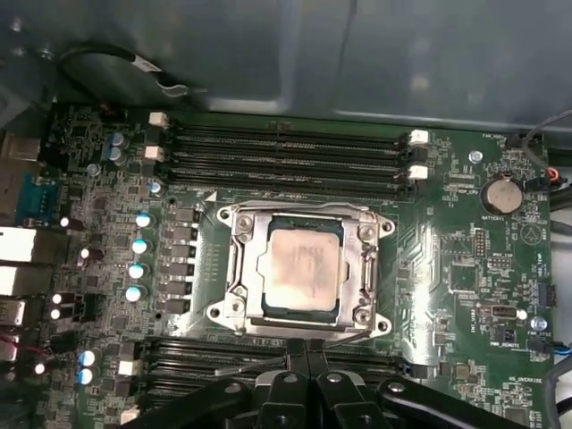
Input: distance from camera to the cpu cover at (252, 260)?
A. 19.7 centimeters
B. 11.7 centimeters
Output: A. 19.7 centimeters
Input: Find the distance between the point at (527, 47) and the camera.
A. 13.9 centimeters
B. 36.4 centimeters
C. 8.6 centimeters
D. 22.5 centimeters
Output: A. 13.9 centimeters
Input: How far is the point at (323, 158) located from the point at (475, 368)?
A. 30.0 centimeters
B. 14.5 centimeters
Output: B. 14.5 centimeters
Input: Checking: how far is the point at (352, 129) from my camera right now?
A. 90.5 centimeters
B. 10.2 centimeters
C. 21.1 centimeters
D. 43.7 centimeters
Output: C. 21.1 centimeters
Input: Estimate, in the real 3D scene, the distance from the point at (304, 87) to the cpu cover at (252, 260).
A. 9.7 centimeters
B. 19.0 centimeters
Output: A. 9.7 centimeters
